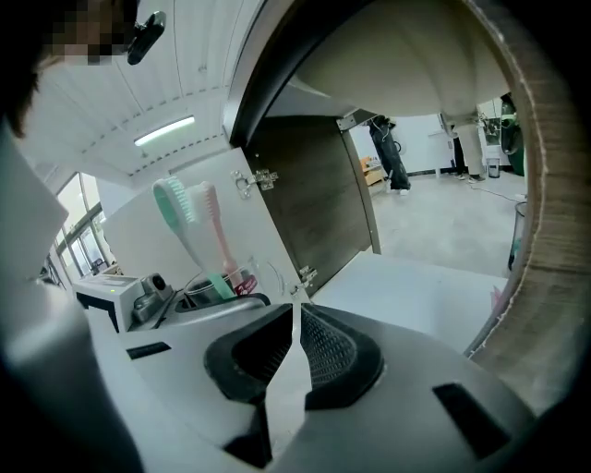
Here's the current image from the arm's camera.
- pixel (293, 232)/pixel (252, 164) closer to camera: Pixel (252, 164)
- farther from camera (pixel (363, 293) vs pixel (199, 138)): Pixel (199, 138)
- pixel (287, 222) z-depth: 36.6 centimeters
- line length pixel (199, 138) to pixel (252, 164): 432.0 centimeters
- lens-to-pixel (359, 169) distance: 50.7 centimeters
- Distance (pixel (363, 293), pixel (293, 232)): 26.6 centimeters
